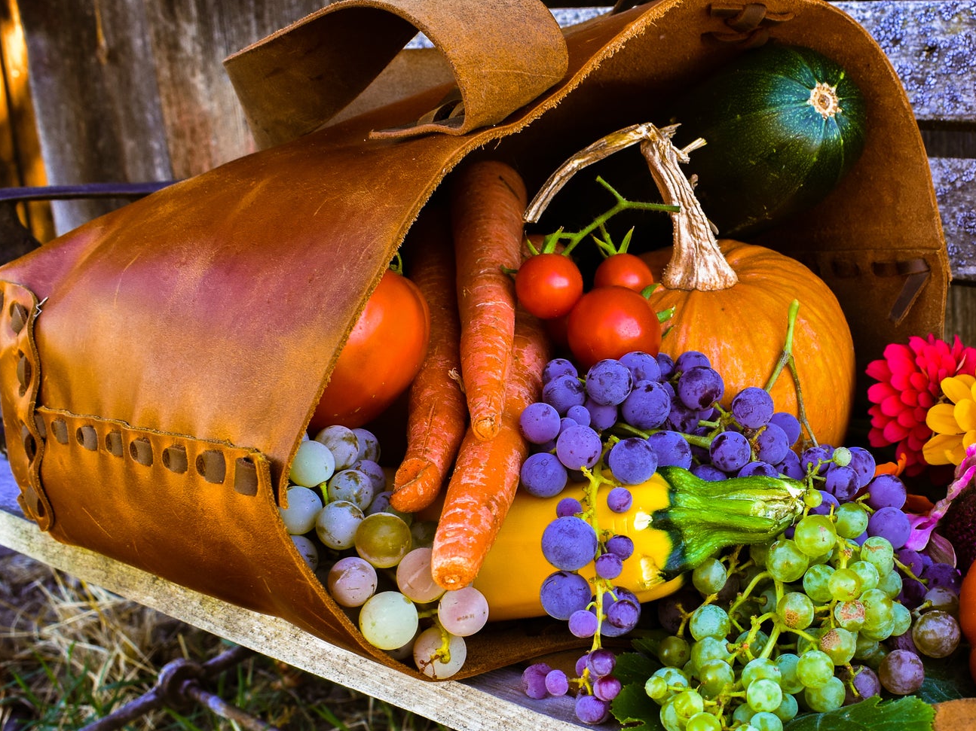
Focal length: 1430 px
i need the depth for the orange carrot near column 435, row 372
67.2cm.

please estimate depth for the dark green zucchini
72.9cm.

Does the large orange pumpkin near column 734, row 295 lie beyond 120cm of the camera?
No.

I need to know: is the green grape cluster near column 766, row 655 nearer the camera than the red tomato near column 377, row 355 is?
Yes.

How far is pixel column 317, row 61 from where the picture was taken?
69.3cm.

